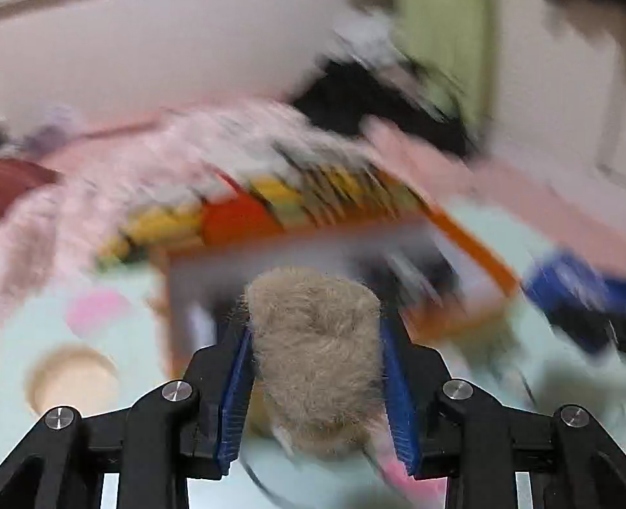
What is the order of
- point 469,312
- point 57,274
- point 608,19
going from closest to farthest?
point 469,312
point 57,274
point 608,19

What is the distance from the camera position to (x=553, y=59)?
884mm

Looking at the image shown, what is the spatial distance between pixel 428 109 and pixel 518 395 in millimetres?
1206

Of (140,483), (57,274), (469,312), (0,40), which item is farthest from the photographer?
(0,40)

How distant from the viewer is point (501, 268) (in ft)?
0.902

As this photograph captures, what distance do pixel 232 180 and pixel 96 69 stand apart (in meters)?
1.122

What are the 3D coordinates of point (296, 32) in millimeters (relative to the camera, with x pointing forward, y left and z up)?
(1325, 62, 825)

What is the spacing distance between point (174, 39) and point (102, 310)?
1.219 m

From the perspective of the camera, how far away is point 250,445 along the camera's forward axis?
0.730 ft

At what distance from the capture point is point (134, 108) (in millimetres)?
1261

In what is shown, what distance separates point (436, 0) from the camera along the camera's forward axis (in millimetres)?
1029

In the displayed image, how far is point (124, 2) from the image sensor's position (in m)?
1.045

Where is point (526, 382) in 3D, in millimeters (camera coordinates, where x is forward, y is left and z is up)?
(261, -160, -101)

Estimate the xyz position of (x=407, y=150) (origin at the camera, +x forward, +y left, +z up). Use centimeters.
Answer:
(91.5, -22.7, 24.7)

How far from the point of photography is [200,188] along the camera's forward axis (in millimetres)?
410

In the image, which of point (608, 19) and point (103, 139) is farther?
point (103, 139)

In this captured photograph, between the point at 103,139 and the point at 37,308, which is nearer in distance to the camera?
the point at 37,308

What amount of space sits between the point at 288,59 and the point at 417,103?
0.511 meters

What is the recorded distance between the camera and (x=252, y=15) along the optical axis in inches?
48.67

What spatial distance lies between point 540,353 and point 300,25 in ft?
4.635

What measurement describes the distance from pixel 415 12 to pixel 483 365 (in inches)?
47.95

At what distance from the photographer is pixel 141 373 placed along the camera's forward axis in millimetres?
259

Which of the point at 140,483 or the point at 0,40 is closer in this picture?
the point at 140,483
